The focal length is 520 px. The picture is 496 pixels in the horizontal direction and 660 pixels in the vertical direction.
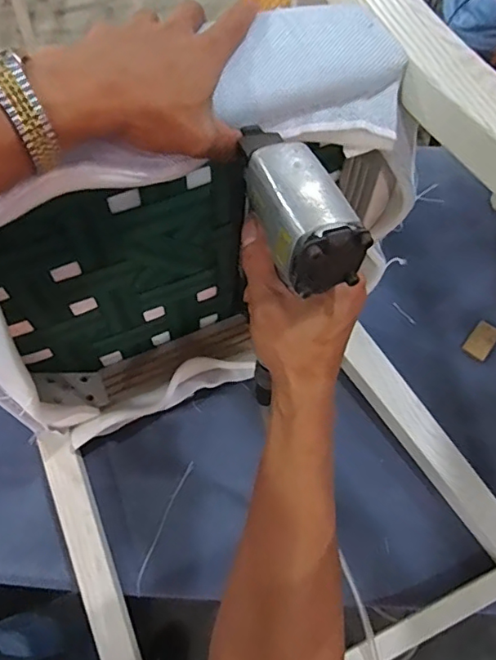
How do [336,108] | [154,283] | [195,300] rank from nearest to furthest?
[336,108], [154,283], [195,300]

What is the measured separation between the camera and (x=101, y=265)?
0.524 m

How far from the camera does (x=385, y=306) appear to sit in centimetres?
79.2

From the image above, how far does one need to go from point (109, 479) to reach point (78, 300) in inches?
10.34

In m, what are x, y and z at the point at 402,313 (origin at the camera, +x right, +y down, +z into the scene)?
(0.232, -0.025, 0.792)

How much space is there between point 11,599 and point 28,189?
0.832m

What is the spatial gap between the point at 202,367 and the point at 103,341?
13.4cm

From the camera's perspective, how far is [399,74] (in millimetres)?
396

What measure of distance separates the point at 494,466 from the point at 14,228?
0.637 meters

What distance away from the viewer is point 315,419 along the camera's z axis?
0.343m

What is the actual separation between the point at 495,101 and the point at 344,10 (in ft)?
0.439

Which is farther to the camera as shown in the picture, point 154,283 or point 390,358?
point 390,358

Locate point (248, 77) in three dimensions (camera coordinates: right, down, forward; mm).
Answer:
(0, -171, 359)

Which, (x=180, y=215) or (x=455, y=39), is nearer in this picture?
(x=455, y=39)

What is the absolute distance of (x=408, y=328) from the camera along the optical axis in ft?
2.538

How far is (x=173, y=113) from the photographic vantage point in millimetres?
303

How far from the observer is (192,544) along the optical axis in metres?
0.652

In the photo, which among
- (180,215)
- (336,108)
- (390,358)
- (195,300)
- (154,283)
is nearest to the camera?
(336,108)

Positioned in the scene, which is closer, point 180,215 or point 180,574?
point 180,215

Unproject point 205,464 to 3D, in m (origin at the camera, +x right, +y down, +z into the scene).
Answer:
(-0.056, 0.178, 0.683)

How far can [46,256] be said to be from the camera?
0.477 metres

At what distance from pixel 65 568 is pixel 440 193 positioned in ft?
2.714

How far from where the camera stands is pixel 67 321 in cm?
57.9
